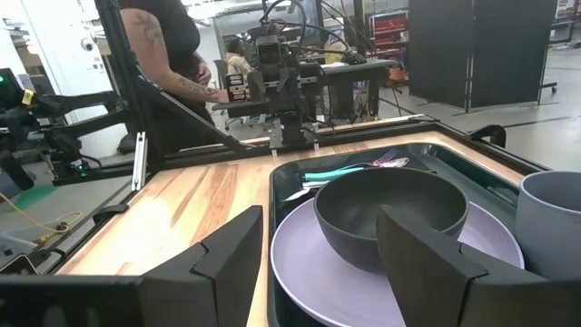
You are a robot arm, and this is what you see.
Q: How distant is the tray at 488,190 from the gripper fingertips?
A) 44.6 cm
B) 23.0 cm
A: A) 44.6 cm
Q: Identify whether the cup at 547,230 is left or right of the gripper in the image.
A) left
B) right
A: B) right
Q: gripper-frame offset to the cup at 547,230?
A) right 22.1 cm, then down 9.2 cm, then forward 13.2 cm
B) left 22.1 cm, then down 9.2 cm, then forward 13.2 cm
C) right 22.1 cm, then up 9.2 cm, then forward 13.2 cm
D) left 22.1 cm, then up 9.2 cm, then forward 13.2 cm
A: A) right 22.1 cm, then down 9.2 cm, then forward 13.2 cm
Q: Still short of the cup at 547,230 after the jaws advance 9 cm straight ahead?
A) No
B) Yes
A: B) Yes
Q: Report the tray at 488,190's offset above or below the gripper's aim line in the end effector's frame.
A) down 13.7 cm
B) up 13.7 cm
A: A) down 13.7 cm
